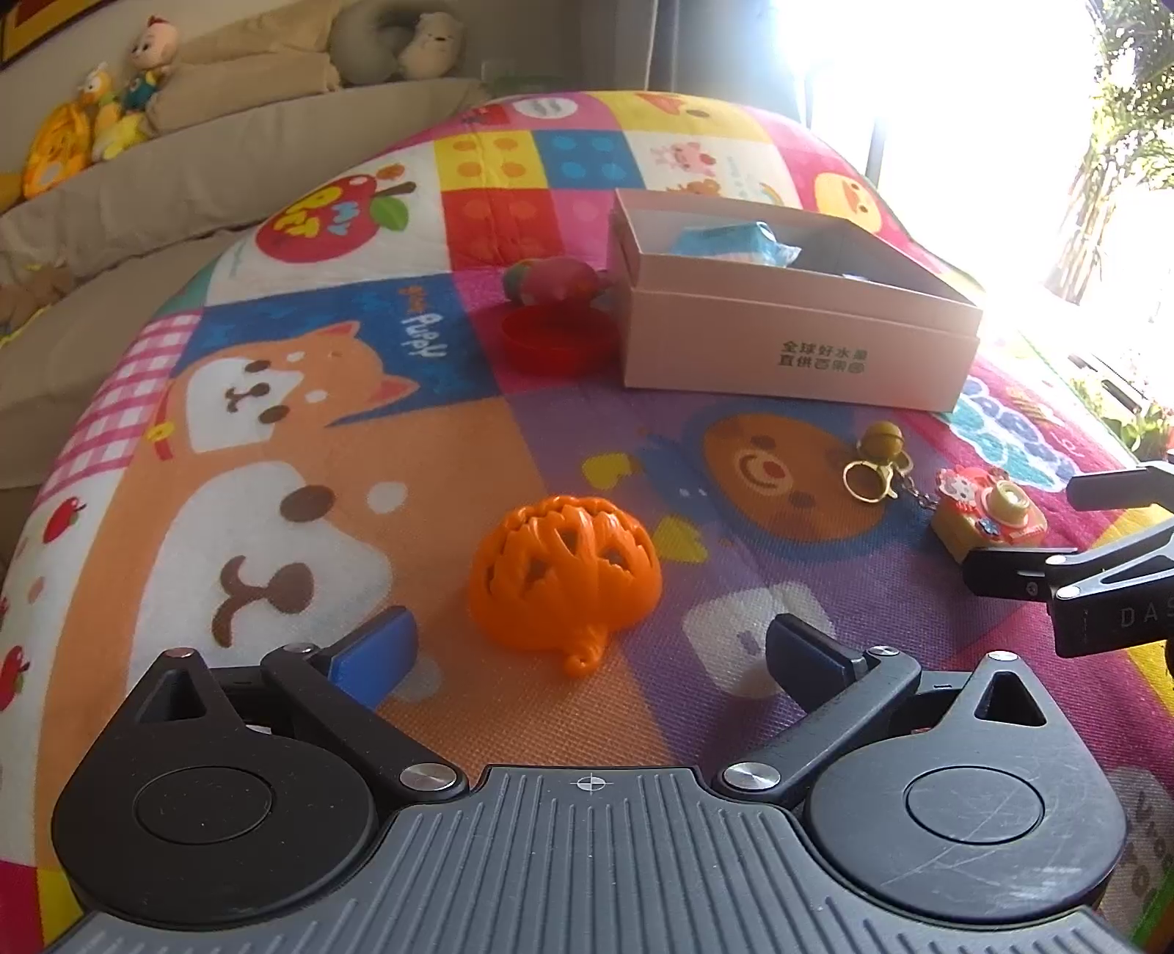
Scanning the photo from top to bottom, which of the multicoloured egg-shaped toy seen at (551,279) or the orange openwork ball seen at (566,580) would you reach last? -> the orange openwork ball
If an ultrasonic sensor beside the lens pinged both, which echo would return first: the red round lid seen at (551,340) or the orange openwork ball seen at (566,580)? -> the orange openwork ball
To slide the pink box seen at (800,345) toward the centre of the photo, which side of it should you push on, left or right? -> right
